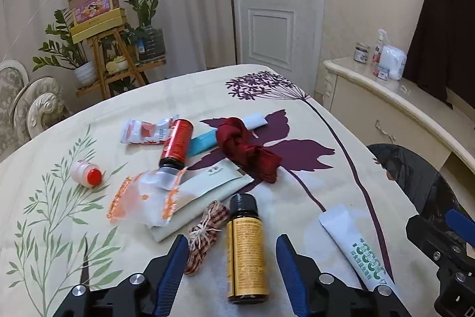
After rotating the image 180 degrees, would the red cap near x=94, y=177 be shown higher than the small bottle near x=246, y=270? No
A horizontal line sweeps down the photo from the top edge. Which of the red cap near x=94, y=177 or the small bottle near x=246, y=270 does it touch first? The red cap
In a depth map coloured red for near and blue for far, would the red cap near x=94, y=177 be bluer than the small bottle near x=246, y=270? Yes
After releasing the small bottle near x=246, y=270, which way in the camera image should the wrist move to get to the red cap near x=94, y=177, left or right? Left
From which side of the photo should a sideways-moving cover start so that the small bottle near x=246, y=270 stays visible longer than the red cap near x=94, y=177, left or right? Left
